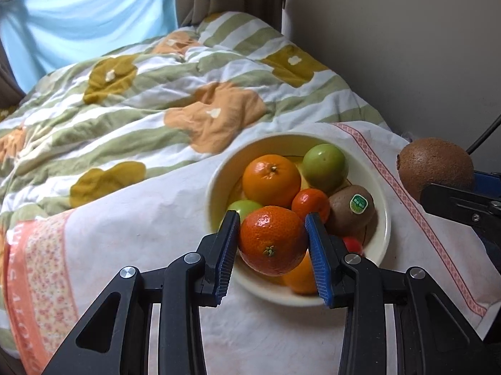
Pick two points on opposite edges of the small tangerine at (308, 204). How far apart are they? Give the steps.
Actual size ≈ 3.7 cm
Endpoints: (291, 204), (330, 206)
Size in pixels = √((330 − 291)² + (206 − 204)²) = 39 px
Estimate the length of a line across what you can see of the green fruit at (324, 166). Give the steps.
Actual size ≈ 5.2 cm
Endpoints: (304, 156), (345, 177)
Size in pixels = √((345 − 304)² + (177 − 156)²) = 46 px
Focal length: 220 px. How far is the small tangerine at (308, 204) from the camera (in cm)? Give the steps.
Depth = focal length × actual size ÷ size in pixels = 220 × 3.7 ÷ 39 = 20.9 cm
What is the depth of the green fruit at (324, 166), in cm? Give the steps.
Depth = focal length × actual size ÷ size in pixels = 220 × 5.2 ÷ 46 = 24.9 cm
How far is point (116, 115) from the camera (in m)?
0.538
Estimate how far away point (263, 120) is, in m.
0.594
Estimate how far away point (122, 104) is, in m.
0.570
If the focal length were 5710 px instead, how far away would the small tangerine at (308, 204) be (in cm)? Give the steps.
Depth = focal length × actual size ÷ size in pixels = 5710 × 3.7 ÷ 39 = 541.7 cm
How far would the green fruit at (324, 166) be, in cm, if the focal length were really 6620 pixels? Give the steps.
Depth = focal length × actual size ÷ size in pixels = 6620 × 5.2 ÷ 46 = 748.3 cm
